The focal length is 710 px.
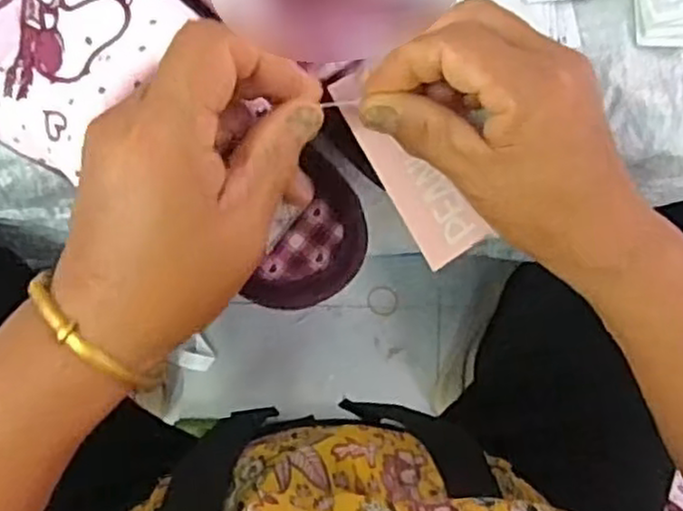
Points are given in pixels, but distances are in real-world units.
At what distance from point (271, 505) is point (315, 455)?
63 millimetres

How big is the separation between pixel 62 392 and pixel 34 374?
12mm

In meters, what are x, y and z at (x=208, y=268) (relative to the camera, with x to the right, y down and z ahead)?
(-0.048, 0.005, 0.259)

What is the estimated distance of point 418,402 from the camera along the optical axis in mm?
891

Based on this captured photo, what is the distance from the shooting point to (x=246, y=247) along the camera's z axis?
0.879 feet

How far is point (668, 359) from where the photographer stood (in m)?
0.30

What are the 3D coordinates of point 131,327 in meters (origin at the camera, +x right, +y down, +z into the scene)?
(-0.076, 0.027, 0.260)

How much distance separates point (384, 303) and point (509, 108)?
634 mm

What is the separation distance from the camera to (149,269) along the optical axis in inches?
9.88

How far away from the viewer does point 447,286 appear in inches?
35.37

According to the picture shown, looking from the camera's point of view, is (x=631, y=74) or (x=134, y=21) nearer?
(x=134, y=21)

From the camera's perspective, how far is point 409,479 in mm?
336

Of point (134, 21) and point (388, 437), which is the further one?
point (388, 437)

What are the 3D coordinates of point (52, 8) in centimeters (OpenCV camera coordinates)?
(-11.8, -10.1, 29.9)

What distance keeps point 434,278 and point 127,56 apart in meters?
0.65

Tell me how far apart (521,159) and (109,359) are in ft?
0.56

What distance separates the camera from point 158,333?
0.26 metres

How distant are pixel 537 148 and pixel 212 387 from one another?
0.66 m

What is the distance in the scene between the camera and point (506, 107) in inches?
10.67

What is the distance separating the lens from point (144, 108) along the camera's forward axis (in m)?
0.24
